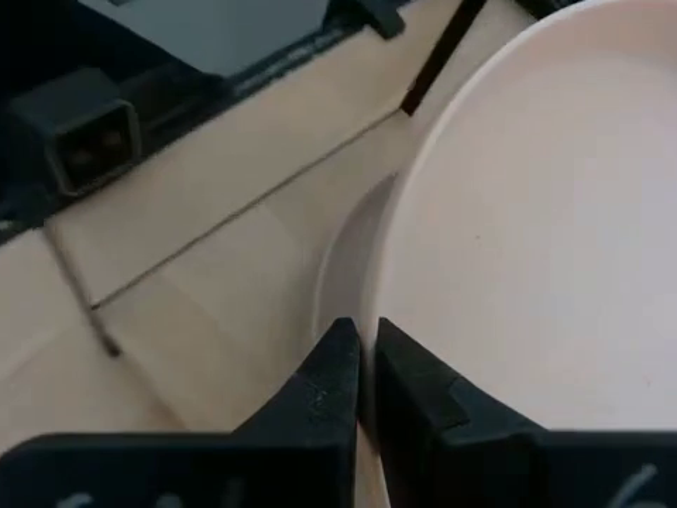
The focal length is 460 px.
### What depth would a depth sensor at the camera report for pixel (9, 332)? A rough figure will do.
186 millimeters

### Roughly how much farther back than pixel (9, 380) is pixel (333, 28)? A rough figure will do.
170 millimeters

### Is the distance from the camera to pixel (182, 172) greater than the distance to pixel (440, 345)?
yes

### how far apart pixel (498, 453) and pixel (185, 154)
A rough figure will do.
237 millimeters

